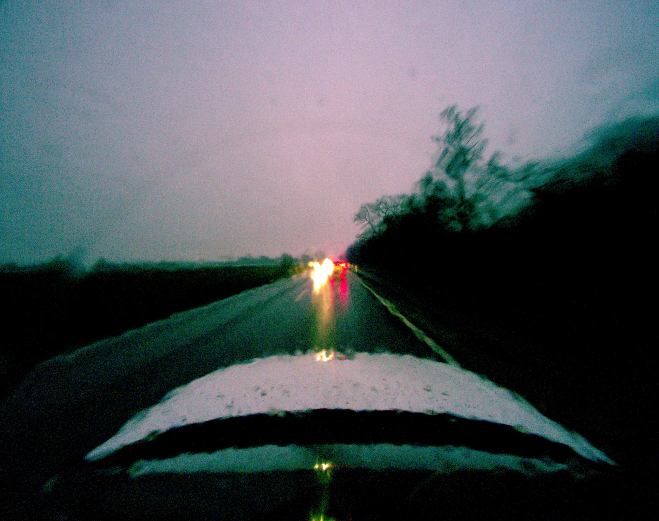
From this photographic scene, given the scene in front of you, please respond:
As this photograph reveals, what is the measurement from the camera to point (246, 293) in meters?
13.1

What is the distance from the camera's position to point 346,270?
23956 millimetres

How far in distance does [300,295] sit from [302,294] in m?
0.68

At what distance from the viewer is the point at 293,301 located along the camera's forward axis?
9.27 m

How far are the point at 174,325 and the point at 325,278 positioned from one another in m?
17.6

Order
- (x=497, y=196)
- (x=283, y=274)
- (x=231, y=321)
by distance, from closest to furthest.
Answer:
(x=231, y=321)
(x=497, y=196)
(x=283, y=274)

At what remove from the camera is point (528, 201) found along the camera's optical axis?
10.8 m

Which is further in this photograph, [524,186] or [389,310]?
[524,186]

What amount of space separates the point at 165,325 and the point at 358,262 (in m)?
30.9

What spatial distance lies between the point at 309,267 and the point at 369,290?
37.9 metres

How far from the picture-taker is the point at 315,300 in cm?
934

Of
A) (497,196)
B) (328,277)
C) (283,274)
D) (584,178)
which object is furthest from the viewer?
(283,274)

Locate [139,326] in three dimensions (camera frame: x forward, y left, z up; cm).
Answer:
(717, 565, -194)

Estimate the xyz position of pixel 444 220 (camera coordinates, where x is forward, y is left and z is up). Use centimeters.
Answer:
(1795, -801, 277)

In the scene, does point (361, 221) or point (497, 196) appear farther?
point (361, 221)

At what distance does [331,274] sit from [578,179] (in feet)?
58.6

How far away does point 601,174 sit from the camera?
913 cm

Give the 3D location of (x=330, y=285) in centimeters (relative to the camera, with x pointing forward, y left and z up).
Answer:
(2381, 37, -255)

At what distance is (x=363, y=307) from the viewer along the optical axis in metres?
8.01

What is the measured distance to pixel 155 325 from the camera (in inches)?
270

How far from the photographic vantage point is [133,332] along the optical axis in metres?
6.09

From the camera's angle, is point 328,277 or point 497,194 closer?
point 497,194

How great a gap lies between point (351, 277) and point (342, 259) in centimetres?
196
